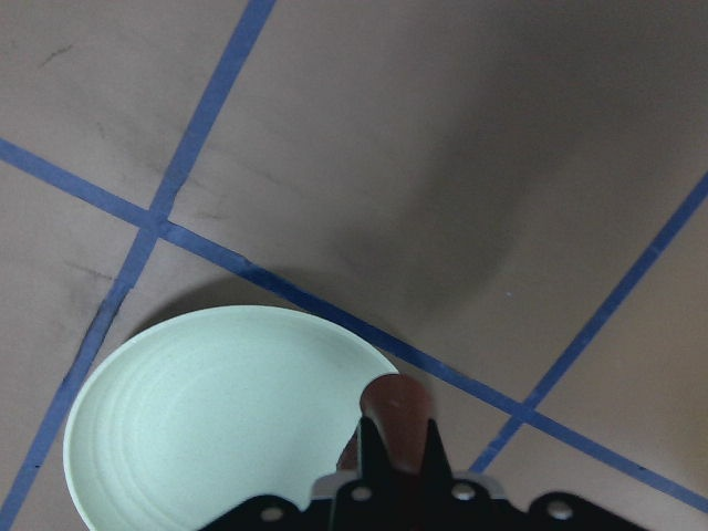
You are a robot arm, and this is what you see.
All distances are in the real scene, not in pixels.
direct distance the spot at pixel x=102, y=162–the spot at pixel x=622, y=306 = 290 millimeters.
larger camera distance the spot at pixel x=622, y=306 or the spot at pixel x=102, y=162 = The spot at pixel x=622, y=306.
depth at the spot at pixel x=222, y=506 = 316 millimeters.
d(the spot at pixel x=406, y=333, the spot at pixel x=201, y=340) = 113 millimeters.
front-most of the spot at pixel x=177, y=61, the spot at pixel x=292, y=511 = The spot at pixel x=292, y=511.
